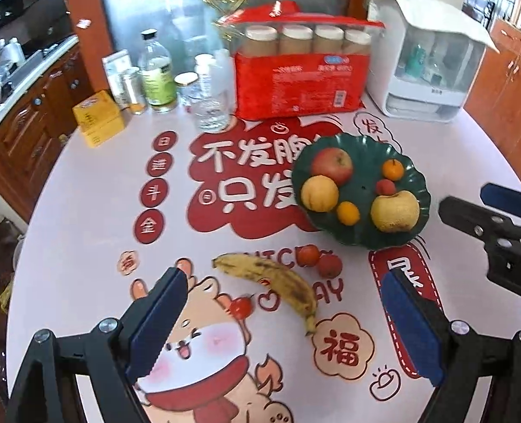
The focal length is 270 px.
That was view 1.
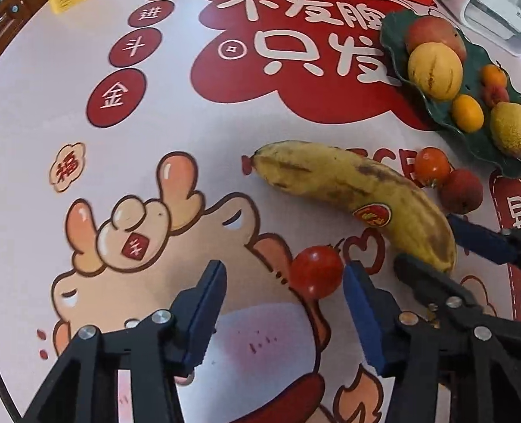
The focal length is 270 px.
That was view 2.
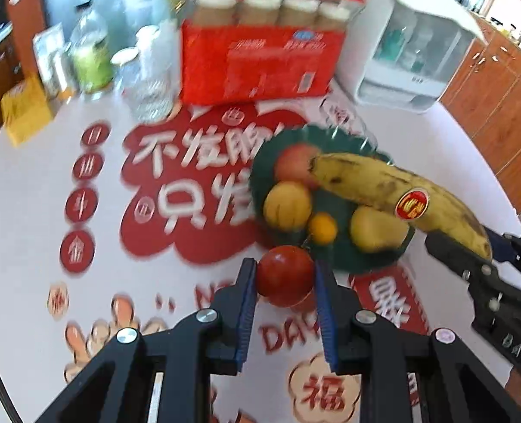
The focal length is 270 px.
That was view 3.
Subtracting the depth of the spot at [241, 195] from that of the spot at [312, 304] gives -8.2 cm.
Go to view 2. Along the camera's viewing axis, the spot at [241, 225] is 15.1 cm out.
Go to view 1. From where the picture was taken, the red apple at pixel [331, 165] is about 38.2 cm away.
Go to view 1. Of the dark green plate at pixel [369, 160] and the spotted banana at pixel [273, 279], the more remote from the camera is the dark green plate.
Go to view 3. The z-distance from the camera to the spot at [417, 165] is 42.8 cm.
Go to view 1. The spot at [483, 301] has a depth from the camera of 29.5 cm.
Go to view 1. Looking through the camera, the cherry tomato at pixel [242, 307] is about 30.3 cm away.
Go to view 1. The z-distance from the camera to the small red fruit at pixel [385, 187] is 38.2 cm.
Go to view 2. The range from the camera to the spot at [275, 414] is 11.8 cm.
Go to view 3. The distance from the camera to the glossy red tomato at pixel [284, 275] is 11.0 cm.
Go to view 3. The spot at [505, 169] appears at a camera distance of 122.8 cm.
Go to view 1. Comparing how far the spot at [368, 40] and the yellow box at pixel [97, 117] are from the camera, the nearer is the spot at [368, 40].
